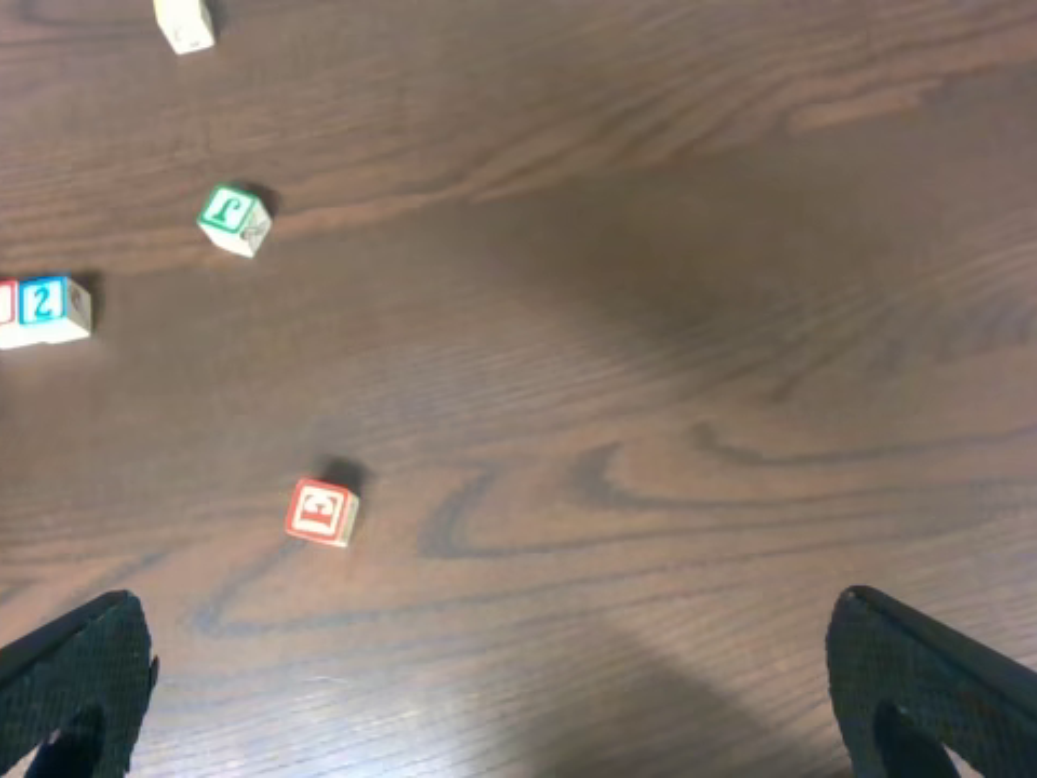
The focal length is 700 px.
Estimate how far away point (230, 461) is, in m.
0.426
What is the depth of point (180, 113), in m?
0.497
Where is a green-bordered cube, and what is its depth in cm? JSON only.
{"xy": [234, 219], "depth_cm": 43.7}
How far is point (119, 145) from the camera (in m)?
0.491
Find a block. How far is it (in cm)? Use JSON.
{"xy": [320, 517], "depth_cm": 38.6}
